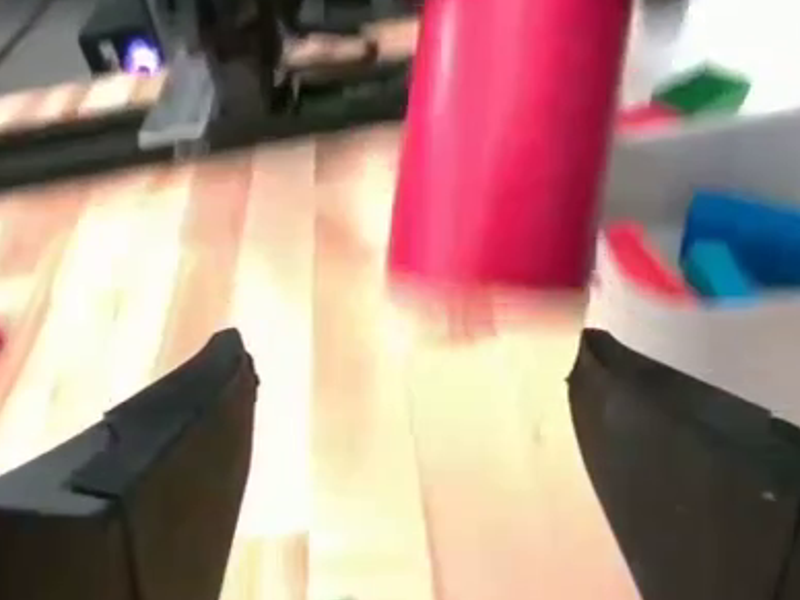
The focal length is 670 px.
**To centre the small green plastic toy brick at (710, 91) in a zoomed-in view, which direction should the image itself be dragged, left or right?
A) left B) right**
A)

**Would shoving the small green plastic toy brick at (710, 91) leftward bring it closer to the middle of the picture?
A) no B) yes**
B)

